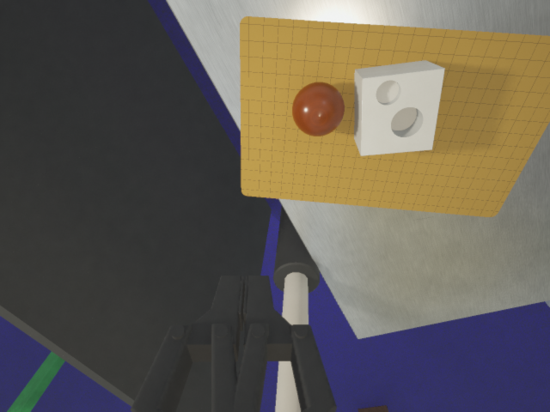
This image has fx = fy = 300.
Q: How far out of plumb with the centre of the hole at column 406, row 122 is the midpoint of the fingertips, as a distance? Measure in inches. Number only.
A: 6
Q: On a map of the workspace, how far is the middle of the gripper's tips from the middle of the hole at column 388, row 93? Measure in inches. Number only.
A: 5
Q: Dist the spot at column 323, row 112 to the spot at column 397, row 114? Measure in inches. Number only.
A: 4
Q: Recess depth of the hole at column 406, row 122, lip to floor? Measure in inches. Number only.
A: 1
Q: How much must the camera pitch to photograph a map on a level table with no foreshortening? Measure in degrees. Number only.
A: 34
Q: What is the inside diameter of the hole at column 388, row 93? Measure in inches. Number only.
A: 1
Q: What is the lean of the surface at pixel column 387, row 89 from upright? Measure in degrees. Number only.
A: 90
